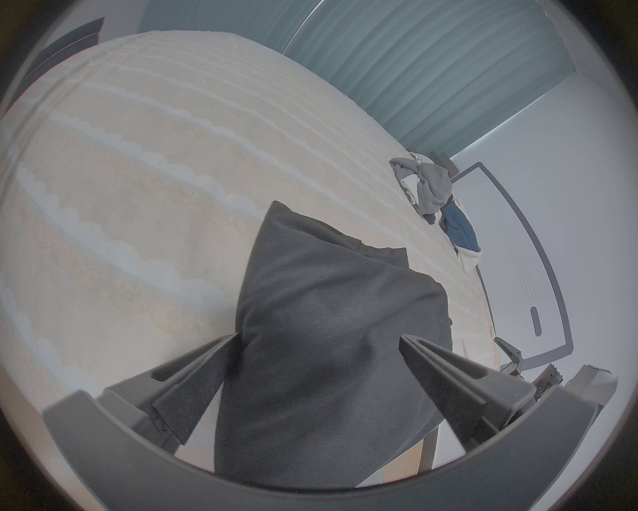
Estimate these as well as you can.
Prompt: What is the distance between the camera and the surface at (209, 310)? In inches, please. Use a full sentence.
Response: Looking through the camera, the surface at (209, 310) is about 3.4 inches away.

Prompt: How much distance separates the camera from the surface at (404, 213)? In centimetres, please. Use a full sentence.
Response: The distance between the lens and the surface at (404, 213) is 34.9 centimetres.

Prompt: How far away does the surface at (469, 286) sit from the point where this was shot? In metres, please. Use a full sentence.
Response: The camera sees the surface at (469, 286) at a depth of 0.549 metres.

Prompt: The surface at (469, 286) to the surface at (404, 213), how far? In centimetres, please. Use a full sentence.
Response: The vector from the surface at (469, 286) to the surface at (404, 213) has a length of 51.0 centimetres.

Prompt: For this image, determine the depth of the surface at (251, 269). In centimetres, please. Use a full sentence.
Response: The range from the camera to the surface at (251, 269) is 11.2 centimetres.

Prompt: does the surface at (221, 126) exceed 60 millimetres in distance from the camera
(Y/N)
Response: Y.

